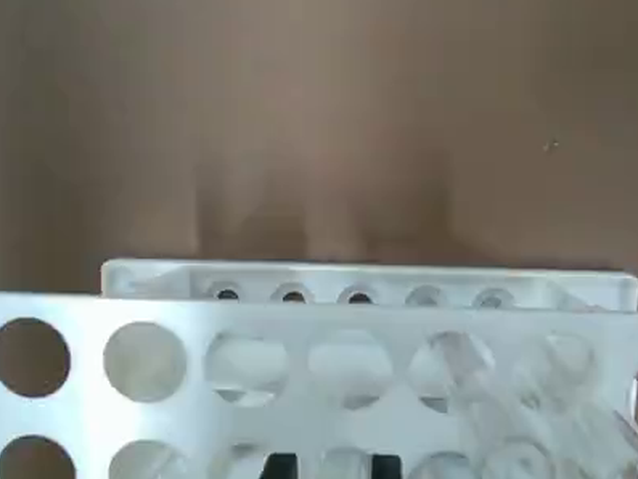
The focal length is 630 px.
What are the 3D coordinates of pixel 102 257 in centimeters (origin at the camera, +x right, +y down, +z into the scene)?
(-9.2, 0.8, 27.3)

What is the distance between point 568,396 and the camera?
0.535ft

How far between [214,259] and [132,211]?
40 mm

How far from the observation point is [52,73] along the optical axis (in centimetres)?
26.9

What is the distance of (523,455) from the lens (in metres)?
0.132

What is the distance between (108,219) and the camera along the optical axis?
27.1cm

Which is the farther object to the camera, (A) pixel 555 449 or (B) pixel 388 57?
(B) pixel 388 57

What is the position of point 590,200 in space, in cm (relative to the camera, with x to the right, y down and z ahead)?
(11.3, -1.6, 25.3)

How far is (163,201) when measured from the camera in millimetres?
269

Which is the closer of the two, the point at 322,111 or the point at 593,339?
the point at 593,339

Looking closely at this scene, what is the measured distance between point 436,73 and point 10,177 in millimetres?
182

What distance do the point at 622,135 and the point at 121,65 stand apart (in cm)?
20.7

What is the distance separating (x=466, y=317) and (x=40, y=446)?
21.6cm

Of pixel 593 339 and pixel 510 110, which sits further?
pixel 510 110

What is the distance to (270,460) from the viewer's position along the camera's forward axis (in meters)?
0.142

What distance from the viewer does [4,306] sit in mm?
177

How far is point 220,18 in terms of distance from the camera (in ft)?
0.855

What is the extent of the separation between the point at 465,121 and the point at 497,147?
0.017 metres

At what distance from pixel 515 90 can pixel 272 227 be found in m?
0.114

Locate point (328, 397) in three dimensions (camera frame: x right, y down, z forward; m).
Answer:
(0.003, 0.044, 0.170)

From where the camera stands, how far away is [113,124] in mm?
268
